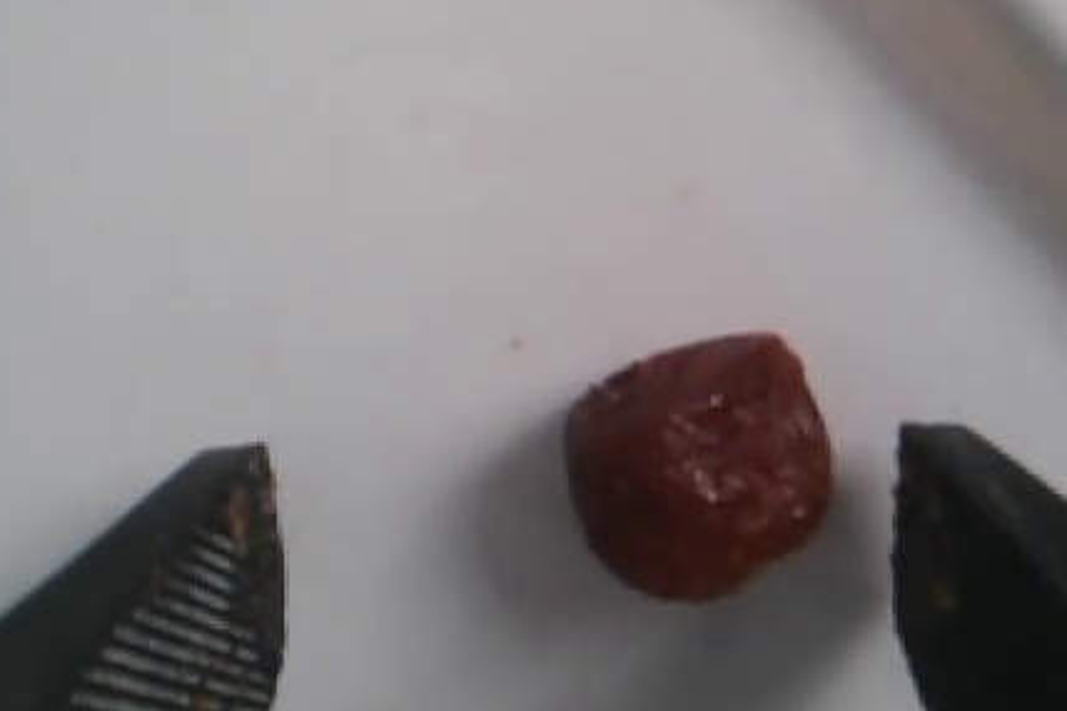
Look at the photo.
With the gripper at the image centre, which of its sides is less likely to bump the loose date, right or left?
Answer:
left
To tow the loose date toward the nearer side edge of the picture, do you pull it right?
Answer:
yes
